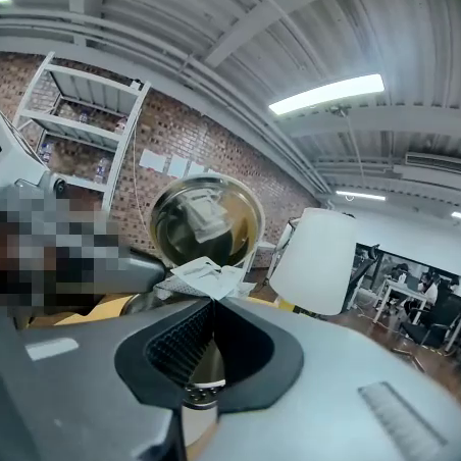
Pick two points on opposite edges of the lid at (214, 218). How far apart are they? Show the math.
Physical span ~ 12.8 cm
Endpoints: (150, 220), (263, 218)
Span in the image = sqrt((263 - 150)**2 + (220 - 218)**2) = 113 px
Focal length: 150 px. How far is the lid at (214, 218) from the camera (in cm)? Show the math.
Depth = focal length * physical span / span in the image = 150 * 12.8 / 113 = 17.0 cm
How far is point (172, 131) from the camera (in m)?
1.844
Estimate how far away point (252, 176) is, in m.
2.767
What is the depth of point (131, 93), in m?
0.986
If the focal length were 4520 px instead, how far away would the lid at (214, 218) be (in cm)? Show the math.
Depth = focal length * physical span / span in the image = 4520 * 12.8 / 113 = 512.0 cm
